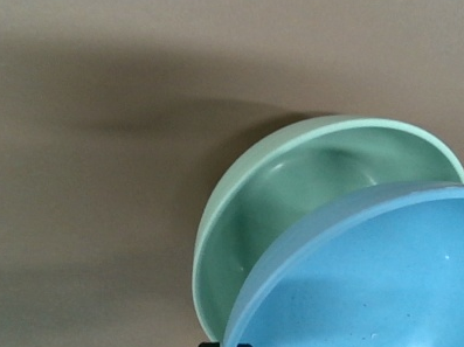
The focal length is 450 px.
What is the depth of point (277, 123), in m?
0.213
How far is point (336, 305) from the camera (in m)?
0.181
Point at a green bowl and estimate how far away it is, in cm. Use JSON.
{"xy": [307, 178], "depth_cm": 22.2}
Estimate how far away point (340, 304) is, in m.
0.181
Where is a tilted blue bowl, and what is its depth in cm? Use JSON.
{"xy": [436, 313], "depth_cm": 18.4}
